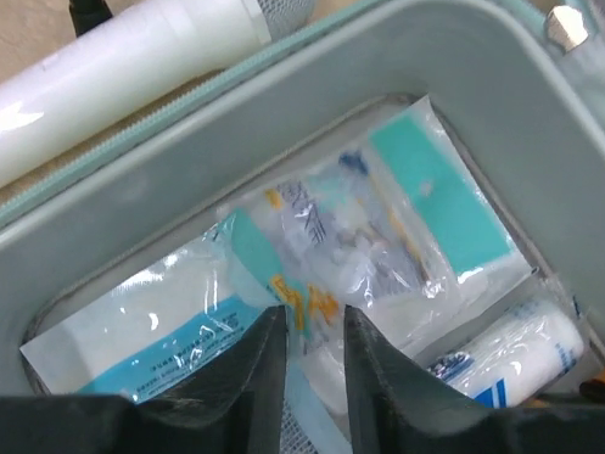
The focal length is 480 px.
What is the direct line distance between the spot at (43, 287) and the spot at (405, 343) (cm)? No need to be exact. Roughly 14 cm.
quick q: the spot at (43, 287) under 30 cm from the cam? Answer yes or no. Yes.
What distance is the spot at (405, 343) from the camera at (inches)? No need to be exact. Around 7 in.
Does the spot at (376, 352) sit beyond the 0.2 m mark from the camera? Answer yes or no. No.
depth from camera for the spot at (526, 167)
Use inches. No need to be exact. 7 in from the camera.
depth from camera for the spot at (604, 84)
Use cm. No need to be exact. It's 15 cm away.
